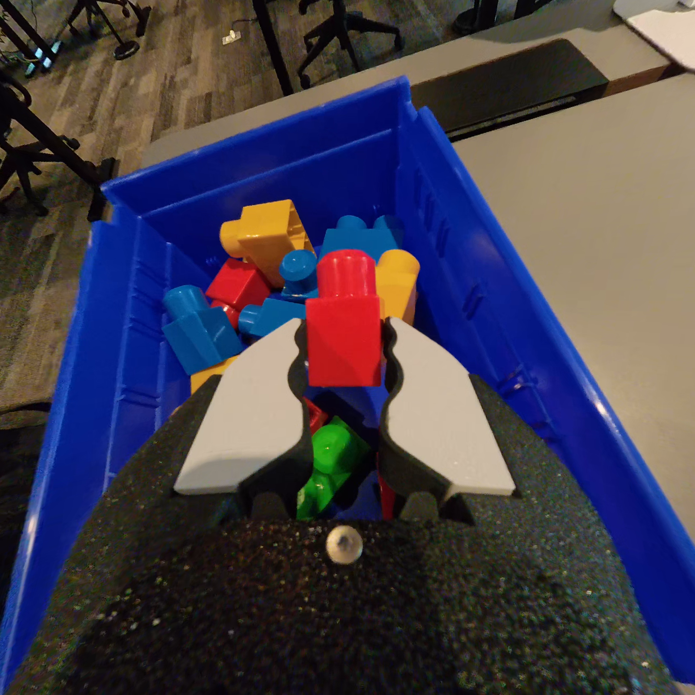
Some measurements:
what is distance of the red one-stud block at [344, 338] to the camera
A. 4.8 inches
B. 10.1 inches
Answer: A
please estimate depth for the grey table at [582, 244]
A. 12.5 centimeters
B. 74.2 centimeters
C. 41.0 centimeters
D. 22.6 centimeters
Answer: D
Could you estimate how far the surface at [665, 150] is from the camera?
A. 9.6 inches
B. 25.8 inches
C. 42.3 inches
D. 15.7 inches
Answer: A
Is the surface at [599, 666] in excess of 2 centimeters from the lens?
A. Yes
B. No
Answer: A
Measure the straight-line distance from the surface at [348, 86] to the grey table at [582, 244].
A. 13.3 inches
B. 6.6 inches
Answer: A
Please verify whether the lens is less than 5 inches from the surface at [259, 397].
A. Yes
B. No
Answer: A
